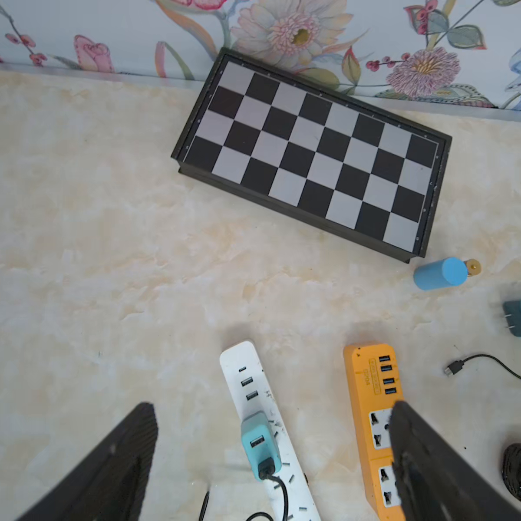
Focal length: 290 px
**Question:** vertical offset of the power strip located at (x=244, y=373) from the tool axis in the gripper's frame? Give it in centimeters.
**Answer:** 15.8 centimeters down

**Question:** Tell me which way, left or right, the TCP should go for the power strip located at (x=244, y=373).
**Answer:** Left

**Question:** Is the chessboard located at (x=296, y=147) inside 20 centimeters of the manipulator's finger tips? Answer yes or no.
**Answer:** No

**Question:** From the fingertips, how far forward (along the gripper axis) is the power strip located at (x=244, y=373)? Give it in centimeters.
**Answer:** ~16.1 centimeters

